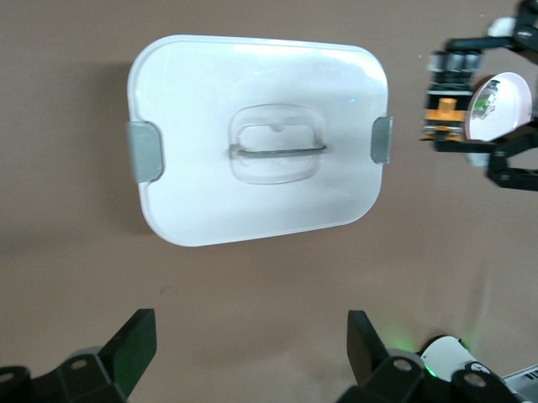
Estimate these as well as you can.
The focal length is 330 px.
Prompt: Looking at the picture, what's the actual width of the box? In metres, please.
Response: roughly 0.301 metres

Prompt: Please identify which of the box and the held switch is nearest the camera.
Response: The held switch is closer to the camera.

